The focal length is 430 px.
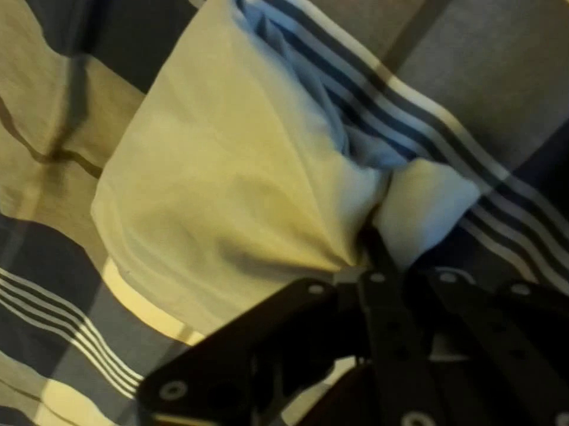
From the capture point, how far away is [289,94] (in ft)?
0.56

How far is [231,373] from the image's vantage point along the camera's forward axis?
90 millimetres

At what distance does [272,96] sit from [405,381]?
12.5cm

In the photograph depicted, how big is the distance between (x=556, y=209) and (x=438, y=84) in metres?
0.08

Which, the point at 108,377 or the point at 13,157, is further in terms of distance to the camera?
the point at 108,377

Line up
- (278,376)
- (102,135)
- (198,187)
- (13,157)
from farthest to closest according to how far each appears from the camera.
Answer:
1. (13,157)
2. (102,135)
3. (198,187)
4. (278,376)

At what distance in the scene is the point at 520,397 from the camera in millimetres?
73

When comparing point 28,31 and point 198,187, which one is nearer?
point 198,187

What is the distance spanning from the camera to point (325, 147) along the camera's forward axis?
0.16 m

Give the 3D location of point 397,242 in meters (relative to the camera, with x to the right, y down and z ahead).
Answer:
(0.041, 0.011, 0.154)

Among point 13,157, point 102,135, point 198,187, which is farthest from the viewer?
point 13,157

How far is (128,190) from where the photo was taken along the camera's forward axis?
21.7 centimetres

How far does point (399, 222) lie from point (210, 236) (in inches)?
3.47

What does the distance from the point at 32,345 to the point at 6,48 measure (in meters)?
0.27

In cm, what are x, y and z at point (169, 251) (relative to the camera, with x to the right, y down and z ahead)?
(-5.5, 1.8, 21.2)

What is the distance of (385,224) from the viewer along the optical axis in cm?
15.6

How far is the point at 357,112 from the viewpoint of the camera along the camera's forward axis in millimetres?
212

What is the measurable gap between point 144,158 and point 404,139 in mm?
124

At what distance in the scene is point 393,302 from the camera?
0.11 metres

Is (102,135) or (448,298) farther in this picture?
(102,135)

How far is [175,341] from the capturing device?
0.34 metres

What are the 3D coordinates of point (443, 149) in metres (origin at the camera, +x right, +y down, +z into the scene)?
(0.076, -0.030, 0.204)
